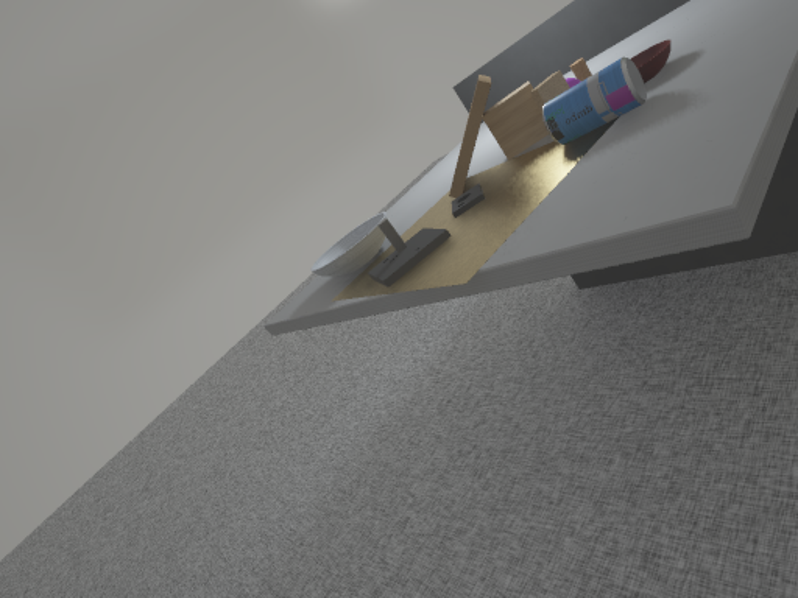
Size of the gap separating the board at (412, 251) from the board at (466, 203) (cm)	4.1
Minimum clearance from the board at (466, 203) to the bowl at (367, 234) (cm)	12.7
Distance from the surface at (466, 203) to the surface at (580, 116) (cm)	20.1
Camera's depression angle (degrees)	17
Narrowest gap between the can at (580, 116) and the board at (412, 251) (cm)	20.0
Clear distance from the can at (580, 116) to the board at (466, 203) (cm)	12.6
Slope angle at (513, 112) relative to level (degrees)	90
